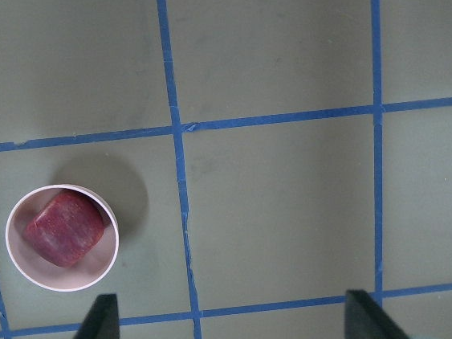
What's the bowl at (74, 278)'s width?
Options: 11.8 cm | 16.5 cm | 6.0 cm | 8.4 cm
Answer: 11.8 cm
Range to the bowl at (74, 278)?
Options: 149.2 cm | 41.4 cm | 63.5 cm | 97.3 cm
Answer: 41.4 cm
